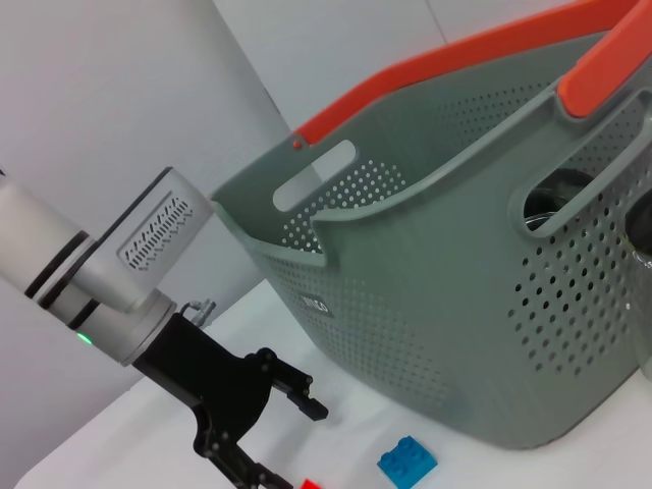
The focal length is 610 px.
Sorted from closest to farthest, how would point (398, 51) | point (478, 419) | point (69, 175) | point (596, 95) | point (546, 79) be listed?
point (596, 95), point (478, 419), point (546, 79), point (398, 51), point (69, 175)

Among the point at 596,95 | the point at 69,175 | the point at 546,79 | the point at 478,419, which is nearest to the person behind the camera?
the point at 596,95

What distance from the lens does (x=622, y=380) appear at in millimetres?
398

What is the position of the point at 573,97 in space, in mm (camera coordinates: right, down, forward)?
(124, -78, 320)

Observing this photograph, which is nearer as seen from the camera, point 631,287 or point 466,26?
point 631,287

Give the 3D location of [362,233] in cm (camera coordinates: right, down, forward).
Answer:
(1.6, -0.8, 32.7)

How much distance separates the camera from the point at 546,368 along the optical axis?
36.5 cm

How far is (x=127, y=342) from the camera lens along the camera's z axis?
396mm

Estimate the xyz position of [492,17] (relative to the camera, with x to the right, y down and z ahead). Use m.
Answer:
(0.134, -0.193, 0.521)

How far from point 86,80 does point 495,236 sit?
2.089 feet

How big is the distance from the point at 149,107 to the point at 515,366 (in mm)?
637

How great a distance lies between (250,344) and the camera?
0.730 m

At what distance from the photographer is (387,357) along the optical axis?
42.6 centimetres

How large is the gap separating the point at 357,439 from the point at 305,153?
0.293 meters

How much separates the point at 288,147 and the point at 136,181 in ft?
0.974

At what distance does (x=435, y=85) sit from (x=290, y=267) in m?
0.255

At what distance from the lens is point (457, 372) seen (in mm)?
364

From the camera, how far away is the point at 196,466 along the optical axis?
574 millimetres

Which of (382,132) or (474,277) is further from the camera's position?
(382,132)

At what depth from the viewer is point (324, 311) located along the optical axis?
0.468 metres

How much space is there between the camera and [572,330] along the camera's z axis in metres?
0.366

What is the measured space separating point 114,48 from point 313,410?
549 millimetres

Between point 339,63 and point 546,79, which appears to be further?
point 339,63
